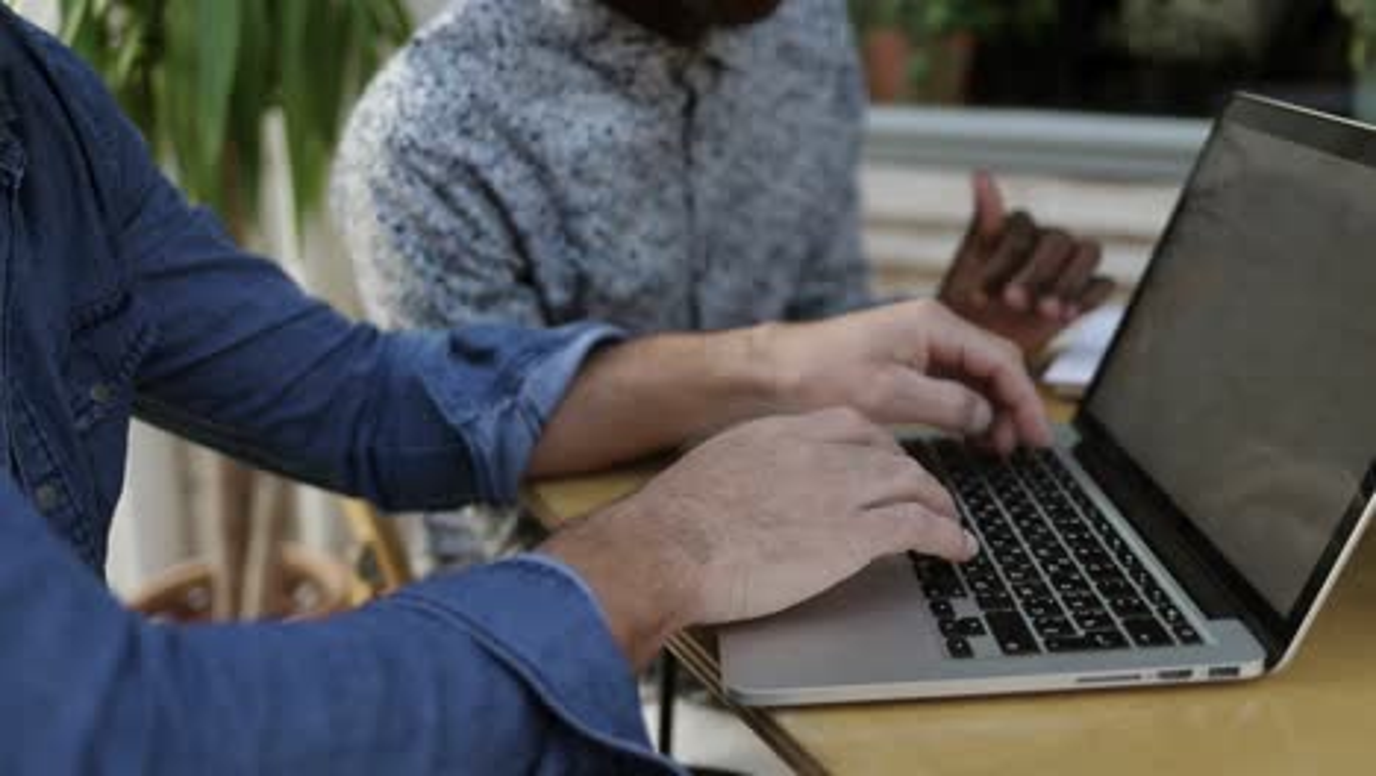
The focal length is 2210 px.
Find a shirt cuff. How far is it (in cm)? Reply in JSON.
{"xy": [510, 395], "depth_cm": 119.0}
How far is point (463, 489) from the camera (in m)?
1.200
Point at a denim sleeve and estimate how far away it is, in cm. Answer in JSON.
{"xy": [324, 365], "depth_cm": 119.3}
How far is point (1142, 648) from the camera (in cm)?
94.6
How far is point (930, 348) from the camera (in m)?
1.170
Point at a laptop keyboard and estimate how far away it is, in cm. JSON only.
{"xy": [1039, 565], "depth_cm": 101.7}
